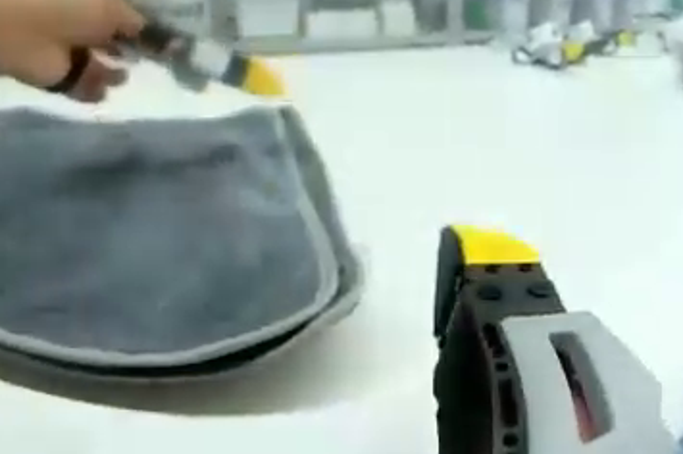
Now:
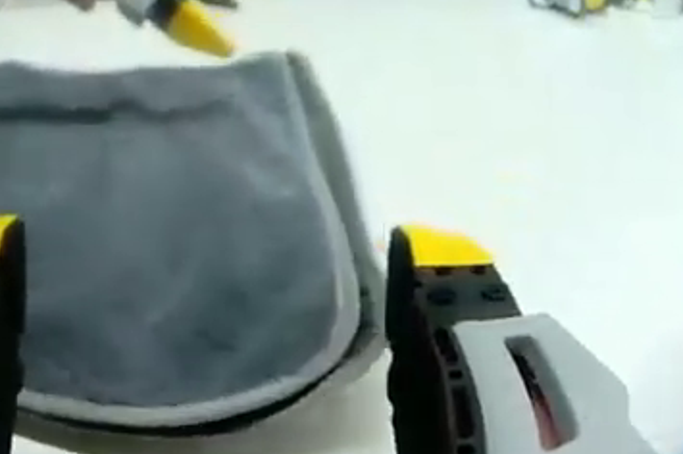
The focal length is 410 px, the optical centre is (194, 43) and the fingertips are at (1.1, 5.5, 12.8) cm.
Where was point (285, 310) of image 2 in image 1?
[274, 287]
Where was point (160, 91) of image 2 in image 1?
[165, 134]
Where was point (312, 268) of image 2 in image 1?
[298, 259]
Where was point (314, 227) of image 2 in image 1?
[300, 233]
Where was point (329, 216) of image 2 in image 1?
[313, 225]
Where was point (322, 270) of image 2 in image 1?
[306, 259]
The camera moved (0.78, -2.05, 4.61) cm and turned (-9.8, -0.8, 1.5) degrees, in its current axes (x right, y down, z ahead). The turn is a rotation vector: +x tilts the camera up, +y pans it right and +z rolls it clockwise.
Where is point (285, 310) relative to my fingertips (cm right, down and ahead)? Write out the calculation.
Match in image 1: (274, 287)
Lens distortion: too large to triangulate
Depth by eye ~ 12.1 cm
Right of the camera ~ 3.2 cm
Down from the camera ~ 9.5 cm
Offset = (right, down, depth) - fingertips = (3.2, 9.5, 12.1) - (1.1, 5.5, 12.8) = (2.1, 4.0, -0.7) cm
Would closing now pinch that exact spot? no
